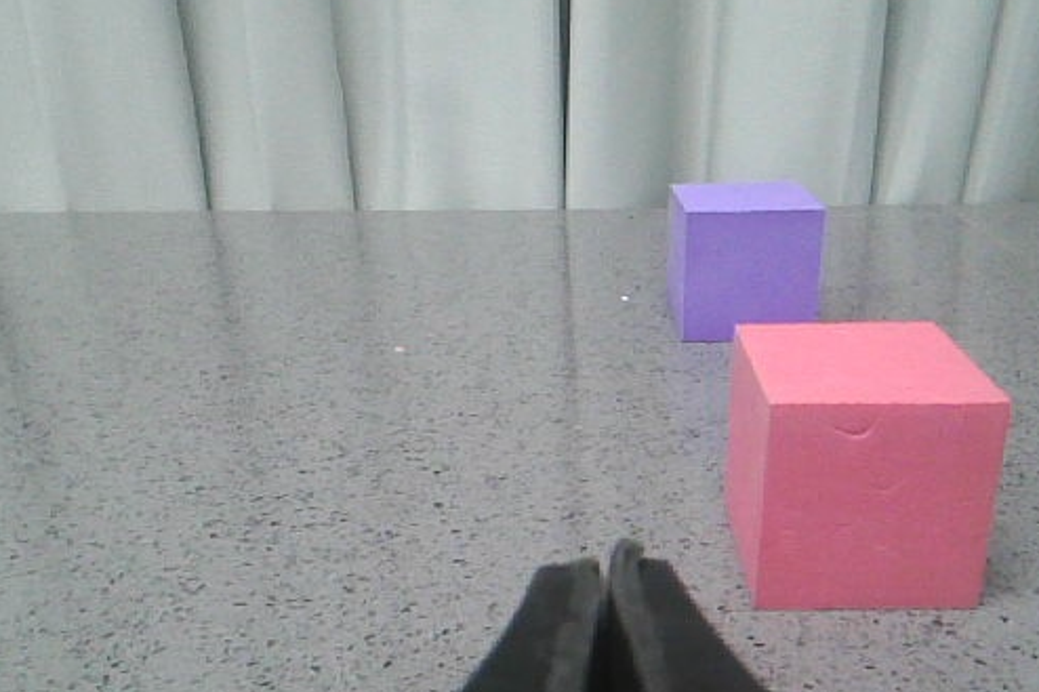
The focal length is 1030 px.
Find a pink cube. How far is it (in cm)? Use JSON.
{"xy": [867, 425], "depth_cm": 25.1}
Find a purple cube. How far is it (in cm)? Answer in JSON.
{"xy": [747, 238], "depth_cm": 44.5}
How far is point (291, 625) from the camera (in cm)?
26.7
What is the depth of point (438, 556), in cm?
29.7
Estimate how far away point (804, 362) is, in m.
0.272
